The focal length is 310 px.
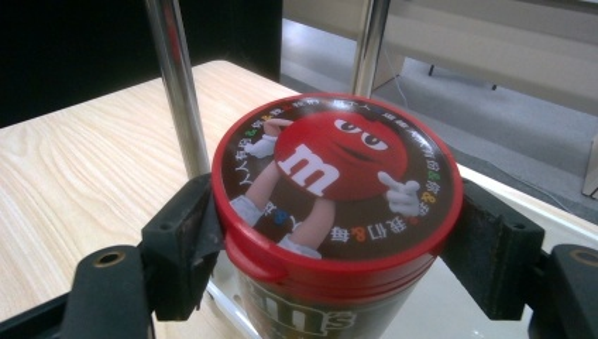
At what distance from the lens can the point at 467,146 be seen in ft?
4.779

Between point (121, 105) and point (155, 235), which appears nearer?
point (155, 235)

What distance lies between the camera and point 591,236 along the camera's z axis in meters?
0.215

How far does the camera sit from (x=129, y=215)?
29.6 centimetres

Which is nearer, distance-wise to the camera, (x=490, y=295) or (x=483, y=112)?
(x=490, y=295)

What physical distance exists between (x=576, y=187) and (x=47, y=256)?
5.608 ft

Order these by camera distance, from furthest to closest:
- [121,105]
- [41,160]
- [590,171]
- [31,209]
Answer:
[590,171], [121,105], [41,160], [31,209]

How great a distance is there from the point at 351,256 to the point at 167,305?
0.044 metres

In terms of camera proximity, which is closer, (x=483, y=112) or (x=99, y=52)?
(x=99, y=52)

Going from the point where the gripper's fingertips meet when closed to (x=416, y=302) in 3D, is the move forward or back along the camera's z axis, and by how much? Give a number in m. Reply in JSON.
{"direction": "forward", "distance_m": 0.106}

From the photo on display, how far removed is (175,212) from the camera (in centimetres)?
7.1

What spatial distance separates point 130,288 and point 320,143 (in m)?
0.056

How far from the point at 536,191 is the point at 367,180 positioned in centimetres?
151.0

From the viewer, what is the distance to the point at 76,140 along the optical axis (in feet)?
1.245

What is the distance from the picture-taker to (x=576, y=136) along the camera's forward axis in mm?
1548

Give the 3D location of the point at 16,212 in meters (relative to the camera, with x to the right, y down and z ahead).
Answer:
(-0.272, 0.042, 0.293)

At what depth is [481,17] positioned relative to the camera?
45.68 inches

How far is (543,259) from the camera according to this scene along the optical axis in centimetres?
6.8

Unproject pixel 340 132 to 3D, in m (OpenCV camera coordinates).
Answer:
(0.012, -0.011, 0.091)

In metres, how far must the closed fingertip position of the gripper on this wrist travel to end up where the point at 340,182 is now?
0.036

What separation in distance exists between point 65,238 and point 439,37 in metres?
1.425

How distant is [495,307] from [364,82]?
0.671 feet

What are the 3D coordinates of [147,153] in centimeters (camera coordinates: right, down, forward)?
(-18.1, -1.9, 36.6)

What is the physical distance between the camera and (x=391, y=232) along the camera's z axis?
0.226 feet

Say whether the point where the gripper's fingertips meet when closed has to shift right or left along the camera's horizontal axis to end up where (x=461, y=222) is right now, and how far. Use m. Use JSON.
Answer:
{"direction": "right", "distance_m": 0.035}

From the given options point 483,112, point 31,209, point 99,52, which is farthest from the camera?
point 483,112

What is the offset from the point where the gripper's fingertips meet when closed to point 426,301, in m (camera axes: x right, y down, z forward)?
(0.083, 0.088, 0.107)
